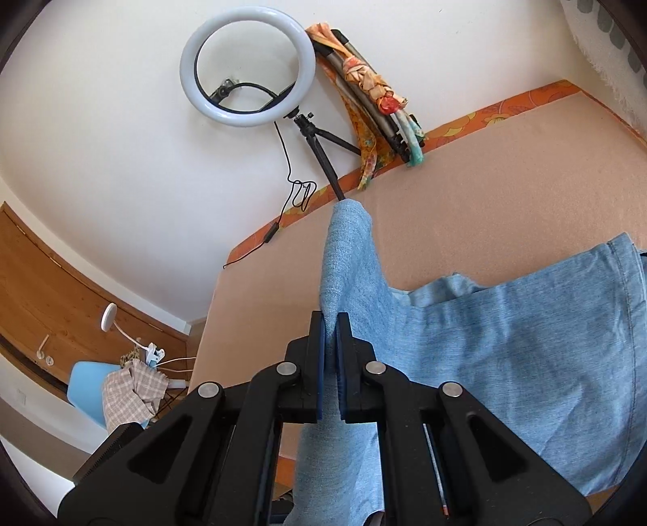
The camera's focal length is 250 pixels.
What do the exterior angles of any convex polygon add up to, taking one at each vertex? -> They always add up to 360 degrees.
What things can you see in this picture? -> I can see a ring light on a stand, blue denim, patterned orange cloth, a brown table surface, a wooden door, a blue chair with checked fabric, a white lamp and black gripper jaws.
Tell me the distance between the camera and the pants seen at <505, 356>. -> ~0.178 m.
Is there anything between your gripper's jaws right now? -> Yes, a fold of light blue denim is between the jaws.
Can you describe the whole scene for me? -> My black gripper is holding light blue denim over a brown surface with an orange patterned edge. A ring light on a black stand is set up at the far side, near a white wall. Off to the left there are a wooden door, a white lamp and a blue chair with checked fabric on it.
